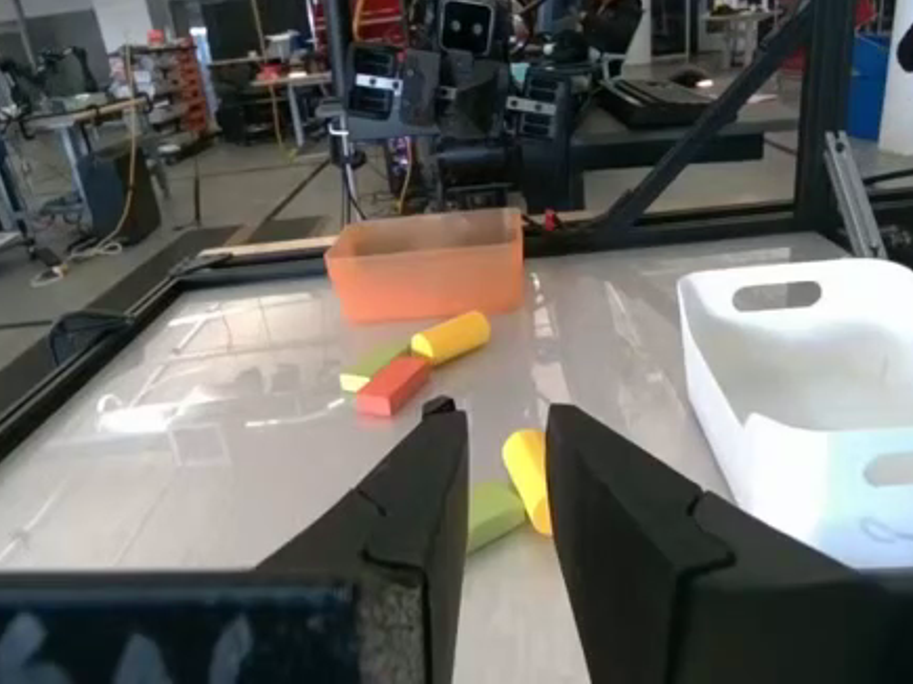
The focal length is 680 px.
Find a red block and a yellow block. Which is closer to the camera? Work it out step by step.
Red block: at (401, 378), depth ≈ 44.4 cm
Yellow block: at (521, 450), depth ≈ 34.9 cm
Comparison: 34.9 < 44.4
Answer: yellow block
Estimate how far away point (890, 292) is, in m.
0.424
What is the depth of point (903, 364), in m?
0.396
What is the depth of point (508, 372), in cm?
44.7
